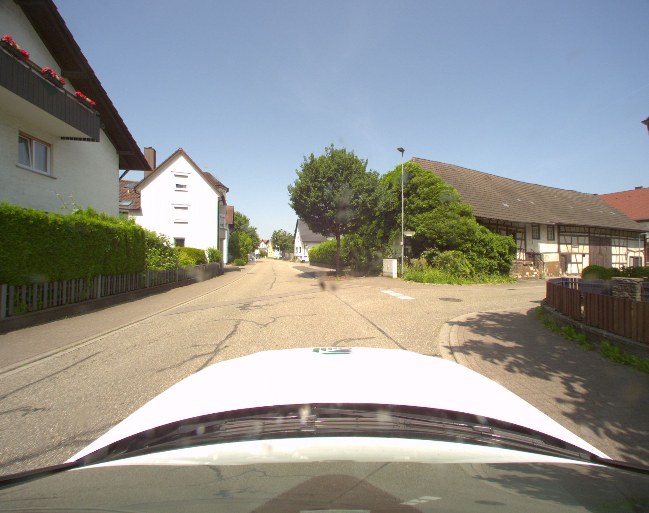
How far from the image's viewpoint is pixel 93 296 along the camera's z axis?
23.6 feet

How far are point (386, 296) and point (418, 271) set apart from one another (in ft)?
17.5

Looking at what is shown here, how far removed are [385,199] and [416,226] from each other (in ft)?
9.71

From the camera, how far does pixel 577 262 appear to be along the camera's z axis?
2099 centimetres

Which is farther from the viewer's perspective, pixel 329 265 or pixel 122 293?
pixel 329 265

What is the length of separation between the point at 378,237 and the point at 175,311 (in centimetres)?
1714

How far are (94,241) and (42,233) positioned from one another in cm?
142

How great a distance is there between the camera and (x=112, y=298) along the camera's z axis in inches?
296

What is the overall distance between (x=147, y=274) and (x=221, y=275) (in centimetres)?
924

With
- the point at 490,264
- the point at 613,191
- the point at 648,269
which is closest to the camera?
the point at 648,269

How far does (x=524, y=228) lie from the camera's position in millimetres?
18499

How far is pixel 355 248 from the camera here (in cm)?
2227

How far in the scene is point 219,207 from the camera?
917 inches

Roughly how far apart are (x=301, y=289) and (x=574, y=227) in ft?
81.7

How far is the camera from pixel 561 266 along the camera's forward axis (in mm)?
20022

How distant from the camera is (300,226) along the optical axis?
54.6 m

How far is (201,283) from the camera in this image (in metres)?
13.2

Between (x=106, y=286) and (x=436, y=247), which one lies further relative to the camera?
(x=436, y=247)

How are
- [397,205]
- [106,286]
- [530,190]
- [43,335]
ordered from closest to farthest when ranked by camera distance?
[43,335]
[106,286]
[397,205]
[530,190]

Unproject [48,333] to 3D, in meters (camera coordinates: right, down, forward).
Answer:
(-5.69, 1.56, 4.92)

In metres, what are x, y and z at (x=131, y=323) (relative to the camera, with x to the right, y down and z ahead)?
(-4.72, 1.62, 5.81)

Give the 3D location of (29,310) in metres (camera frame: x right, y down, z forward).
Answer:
(-6.49, 1.19, 5.26)

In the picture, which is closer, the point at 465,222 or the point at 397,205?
the point at 465,222
